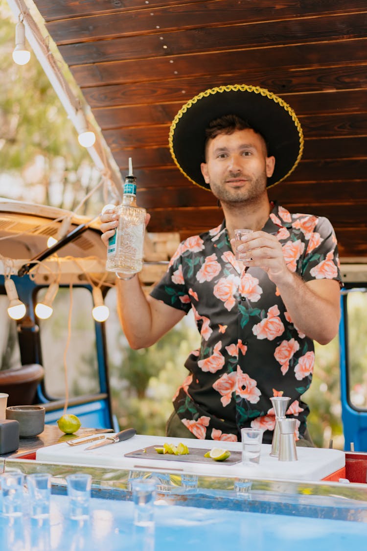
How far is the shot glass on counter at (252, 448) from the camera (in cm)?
196.5
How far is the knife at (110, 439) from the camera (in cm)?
238.3
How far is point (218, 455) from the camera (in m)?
2.033
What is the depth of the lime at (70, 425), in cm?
263.3
